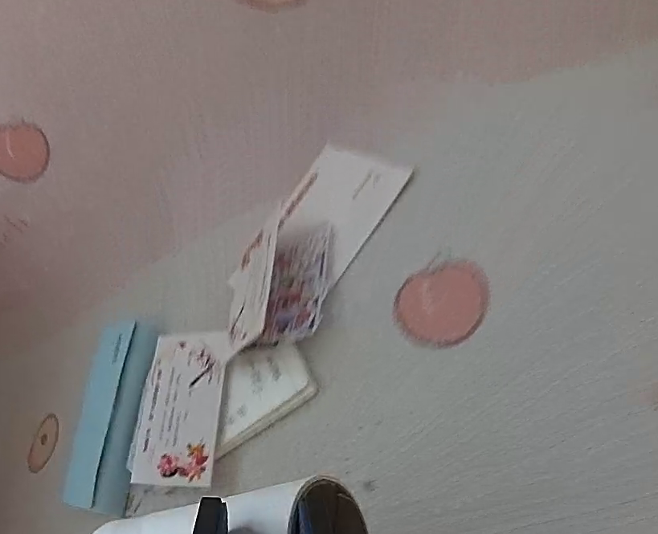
(1) Depth reading at the spot at pixel 507,222, in centimeters?
Solution: about 28.3 centimeters
(2) farther from camera: the spot at pixel 394,161 or the spot at pixel 235,393?
Solution: the spot at pixel 394,161
(3) I need the actual distance from the spot at pixel 507,222 to the spot at pixel 116,242, not the on-screen one. Give it in centimeters.
Solution: about 35.0 centimeters
